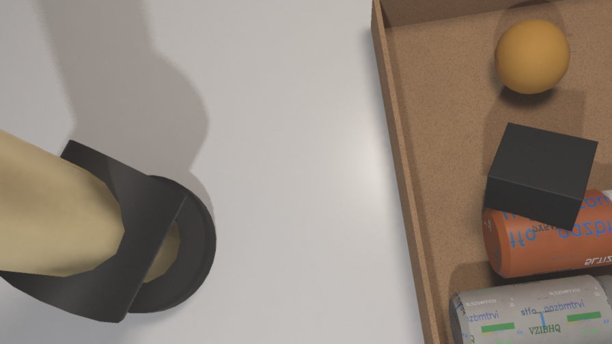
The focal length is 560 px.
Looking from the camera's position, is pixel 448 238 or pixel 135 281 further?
pixel 448 238

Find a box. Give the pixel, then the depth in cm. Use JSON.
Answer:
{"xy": [540, 175], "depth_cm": 47.1}

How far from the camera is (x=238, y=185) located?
60.4 cm

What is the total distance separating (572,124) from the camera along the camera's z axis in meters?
0.584

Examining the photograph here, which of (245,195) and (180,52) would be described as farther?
(180,52)

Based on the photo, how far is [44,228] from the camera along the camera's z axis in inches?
13.10

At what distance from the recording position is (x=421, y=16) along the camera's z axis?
1.998ft

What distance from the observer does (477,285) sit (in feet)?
1.827

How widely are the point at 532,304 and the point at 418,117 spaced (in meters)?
0.222

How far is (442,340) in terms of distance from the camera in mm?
548

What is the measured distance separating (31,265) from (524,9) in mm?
548

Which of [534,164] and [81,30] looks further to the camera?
[81,30]

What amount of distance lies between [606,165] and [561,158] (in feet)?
0.423

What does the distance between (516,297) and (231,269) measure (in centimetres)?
27.9

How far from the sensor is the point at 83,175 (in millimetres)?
390

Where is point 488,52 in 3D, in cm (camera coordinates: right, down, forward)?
(19.9, -13.0, 61.0)

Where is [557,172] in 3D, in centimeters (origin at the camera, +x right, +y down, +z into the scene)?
(21.2, 0.0, 47.0)

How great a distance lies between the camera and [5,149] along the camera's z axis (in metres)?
0.301
